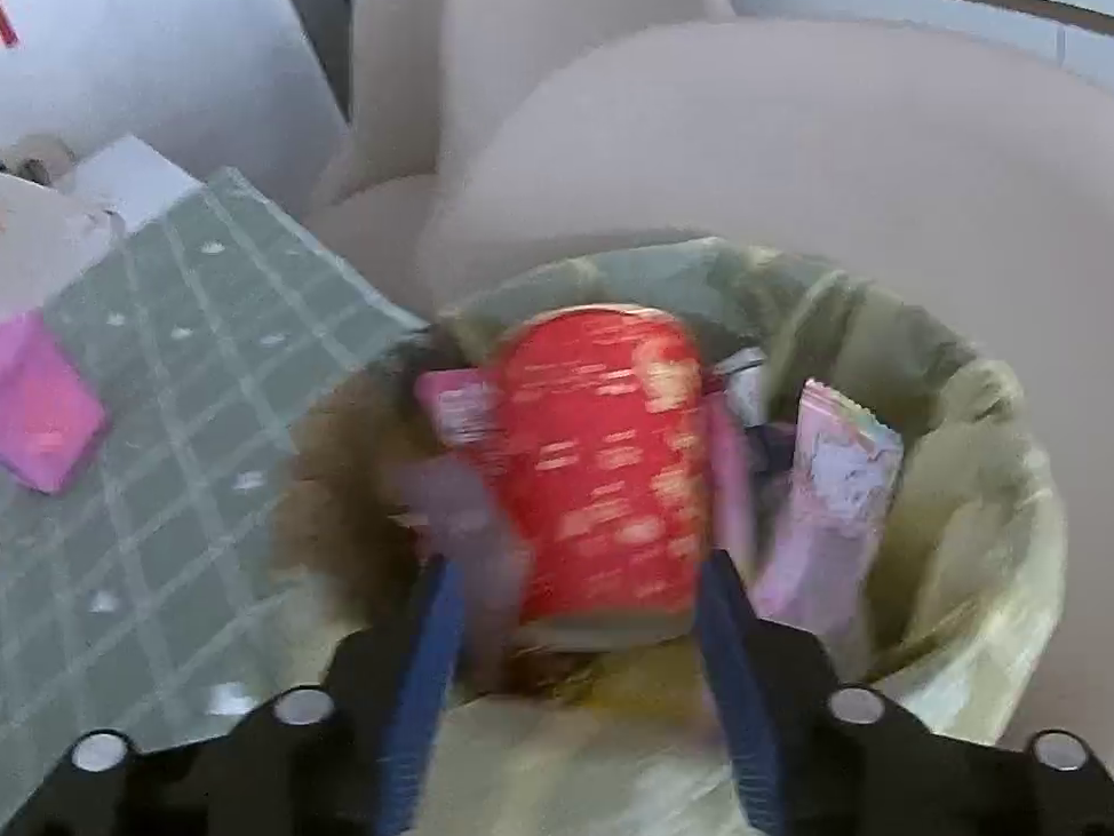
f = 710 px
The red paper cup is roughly 60 millimetres across.
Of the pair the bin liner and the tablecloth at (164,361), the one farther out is the tablecloth.
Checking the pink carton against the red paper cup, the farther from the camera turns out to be the pink carton.
